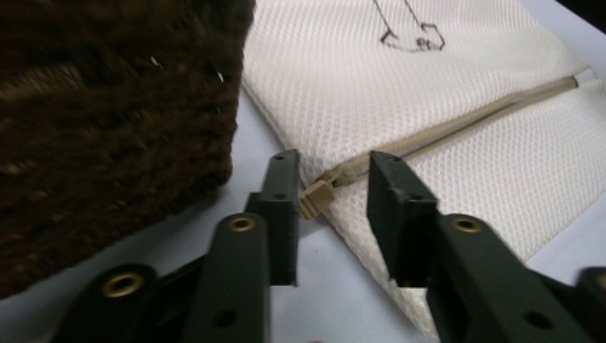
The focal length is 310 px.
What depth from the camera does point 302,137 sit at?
0.127 meters

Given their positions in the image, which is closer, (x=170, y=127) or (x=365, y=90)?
(x=170, y=127)

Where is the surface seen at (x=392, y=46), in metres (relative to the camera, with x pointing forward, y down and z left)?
(0.207, -0.084, -0.060)

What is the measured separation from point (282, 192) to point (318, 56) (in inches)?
4.82

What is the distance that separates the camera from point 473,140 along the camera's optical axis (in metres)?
0.175

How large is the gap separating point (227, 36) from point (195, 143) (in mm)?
34

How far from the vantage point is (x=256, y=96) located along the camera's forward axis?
0.147 metres

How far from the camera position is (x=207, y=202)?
121 millimetres

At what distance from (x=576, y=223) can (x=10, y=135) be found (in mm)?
239

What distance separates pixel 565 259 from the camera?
0.155 metres

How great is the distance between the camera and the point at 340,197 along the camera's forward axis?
4.58 inches

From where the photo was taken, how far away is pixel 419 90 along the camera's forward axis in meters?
0.176

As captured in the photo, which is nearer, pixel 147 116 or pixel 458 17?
pixel 147 116

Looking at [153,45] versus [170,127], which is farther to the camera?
[170,127]

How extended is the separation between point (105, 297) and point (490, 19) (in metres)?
0.321

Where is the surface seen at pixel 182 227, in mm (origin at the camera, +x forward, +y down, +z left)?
(113, 21, 44)

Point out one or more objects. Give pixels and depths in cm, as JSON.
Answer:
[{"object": "beige zipper", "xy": [459, 125], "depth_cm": 17.1}]

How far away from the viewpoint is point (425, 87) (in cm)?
17.9
